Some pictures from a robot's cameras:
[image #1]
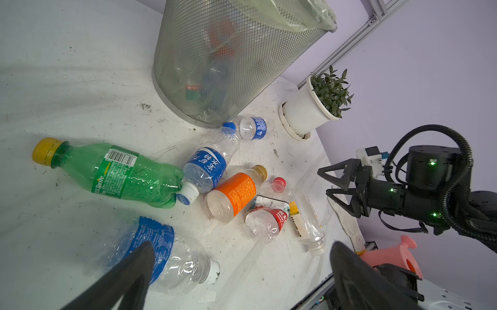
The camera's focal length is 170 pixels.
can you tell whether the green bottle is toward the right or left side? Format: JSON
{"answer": "left"}
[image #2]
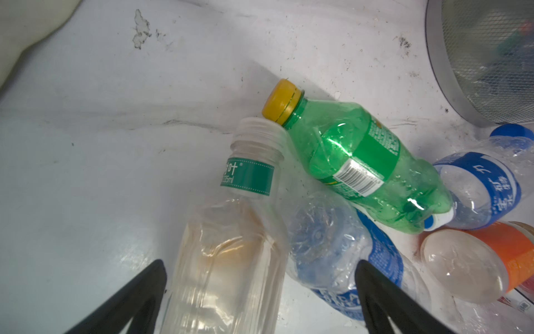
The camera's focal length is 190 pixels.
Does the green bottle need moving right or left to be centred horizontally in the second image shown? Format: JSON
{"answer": "left"}
